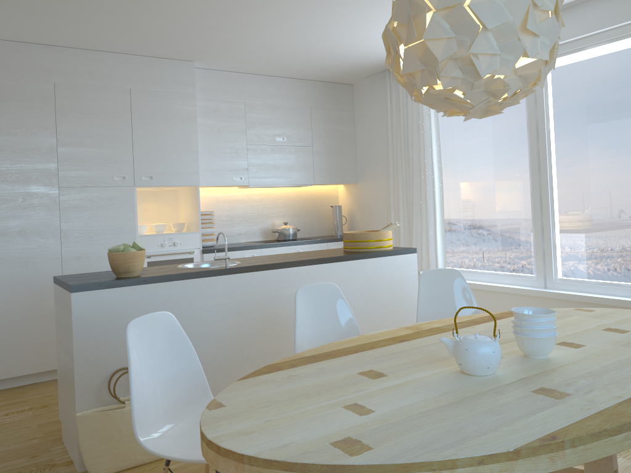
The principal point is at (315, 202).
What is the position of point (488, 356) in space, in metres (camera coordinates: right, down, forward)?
(0.54, 0.48, 1.70)

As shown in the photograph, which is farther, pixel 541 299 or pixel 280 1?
pixel 541 299

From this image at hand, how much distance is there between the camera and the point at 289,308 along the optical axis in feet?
11.4

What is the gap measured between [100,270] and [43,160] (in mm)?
1002

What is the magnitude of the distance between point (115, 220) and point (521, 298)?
347cm

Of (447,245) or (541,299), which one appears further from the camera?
(447,245)

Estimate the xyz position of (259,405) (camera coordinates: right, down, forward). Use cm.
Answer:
(-16, 58, 155)

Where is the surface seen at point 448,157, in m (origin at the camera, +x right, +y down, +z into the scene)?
(1.29, -0.43, 5.28)

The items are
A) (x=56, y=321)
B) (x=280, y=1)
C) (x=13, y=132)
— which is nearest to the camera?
(x=56, y=321)

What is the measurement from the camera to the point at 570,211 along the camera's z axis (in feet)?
13.9

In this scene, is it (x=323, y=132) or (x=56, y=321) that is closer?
(x=56, y=321)

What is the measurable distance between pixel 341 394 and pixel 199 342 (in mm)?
1708

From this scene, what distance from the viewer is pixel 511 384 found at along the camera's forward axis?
163cm

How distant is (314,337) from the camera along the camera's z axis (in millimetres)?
2681

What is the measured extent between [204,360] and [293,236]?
2.89 metres

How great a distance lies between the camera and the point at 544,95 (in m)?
4.37

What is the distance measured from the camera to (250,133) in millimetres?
5593

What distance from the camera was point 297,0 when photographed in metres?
3.71

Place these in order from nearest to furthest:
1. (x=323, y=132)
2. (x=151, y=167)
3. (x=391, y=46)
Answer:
(x=391, y=46)
(x=151, y=167)
(x=323, y=132)

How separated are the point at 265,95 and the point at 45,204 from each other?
2405mm

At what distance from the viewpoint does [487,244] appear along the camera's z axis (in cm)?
492

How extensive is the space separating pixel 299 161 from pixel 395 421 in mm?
4644

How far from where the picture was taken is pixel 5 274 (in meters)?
4.18
